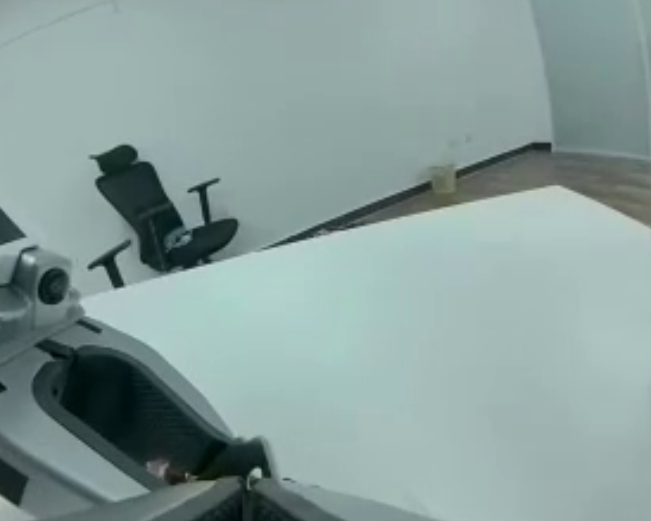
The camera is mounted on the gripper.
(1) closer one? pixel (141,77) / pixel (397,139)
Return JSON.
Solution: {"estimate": "pixel (141,77)"}
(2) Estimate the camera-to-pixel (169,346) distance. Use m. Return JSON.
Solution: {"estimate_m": 0.31}
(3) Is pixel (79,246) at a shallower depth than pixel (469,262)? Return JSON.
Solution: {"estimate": false}
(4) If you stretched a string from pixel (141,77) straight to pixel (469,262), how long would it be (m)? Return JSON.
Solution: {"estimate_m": 2.49}
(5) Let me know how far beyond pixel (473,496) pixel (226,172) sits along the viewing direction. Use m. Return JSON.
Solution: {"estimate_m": 2.35}
